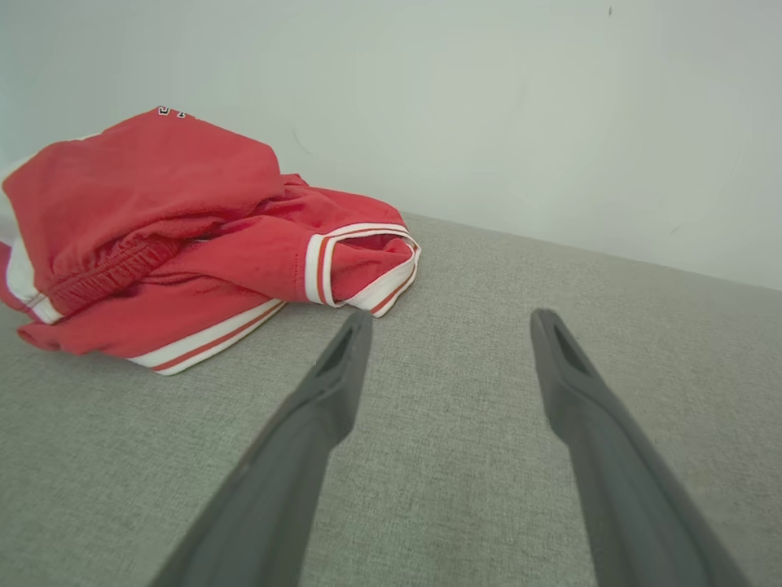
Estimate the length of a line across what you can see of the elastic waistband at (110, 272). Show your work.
Real span: about 6.9 cm
Endpoints: (56, 307), (166, 238)
Span in pixels = sqrt((166 - 56)^2 + (307 - 238)^2) = 130 px
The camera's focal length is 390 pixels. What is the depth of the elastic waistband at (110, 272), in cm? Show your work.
Depth = focal length * real span / span in pixels = 390 * 6.9 / 130 = 20.7 cm
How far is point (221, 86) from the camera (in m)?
0.577
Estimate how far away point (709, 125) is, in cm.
50.9
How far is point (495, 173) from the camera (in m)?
0.586
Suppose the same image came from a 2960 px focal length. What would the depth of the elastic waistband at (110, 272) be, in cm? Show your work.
Depth = focal length * real span / span in pixels = 2960 * 6.9 / 130 = 157.1 cm
